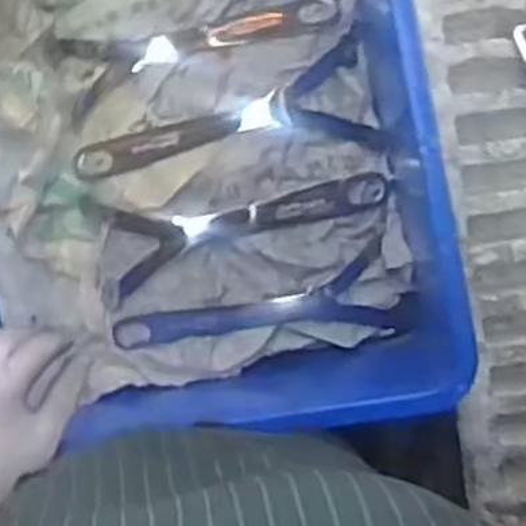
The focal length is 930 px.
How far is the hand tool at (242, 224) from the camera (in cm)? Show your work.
Opposite edges: (112, 228), (384, 176)
True size across the view ~ 20.3 cm
Apparent size = sqrt((384 - 112)**2 + (228 - 176)**2) = 277 px
Distance = focal length * true size / apparent size = 930 * 20.3 / 277 = 68.2 cm
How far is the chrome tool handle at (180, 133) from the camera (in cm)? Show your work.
Opposite edges: (74, 169), (287, 105)
True size across the view ~ 16.1 cm
Apparent size = sqrt((287 - 74)**2 + (169 - 105)**2) = 222 px
Distance = focal length * true size / apparent size = 930 * 16.1 / 222 = 67.4 cm
